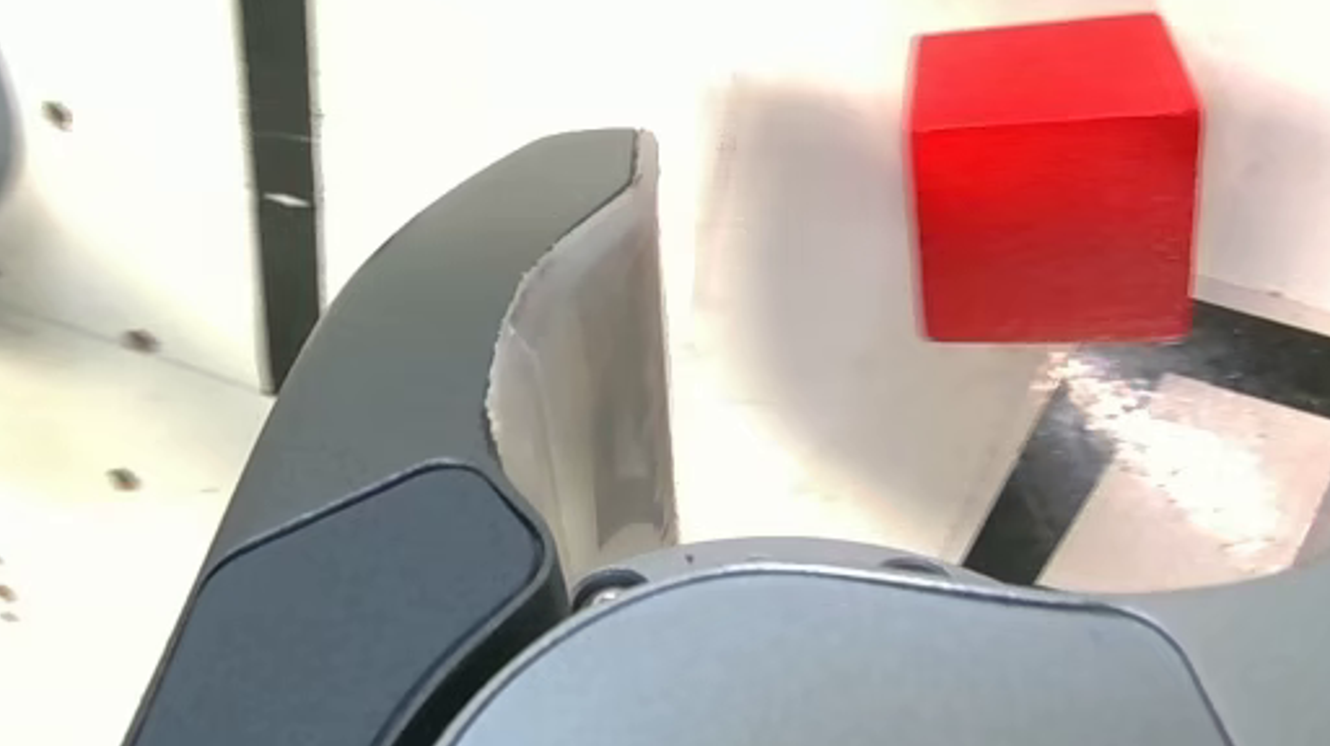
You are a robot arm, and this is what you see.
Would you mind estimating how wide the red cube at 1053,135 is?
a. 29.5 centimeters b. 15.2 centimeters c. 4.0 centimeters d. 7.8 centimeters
c
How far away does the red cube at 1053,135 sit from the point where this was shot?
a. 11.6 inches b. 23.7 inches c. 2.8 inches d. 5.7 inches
d
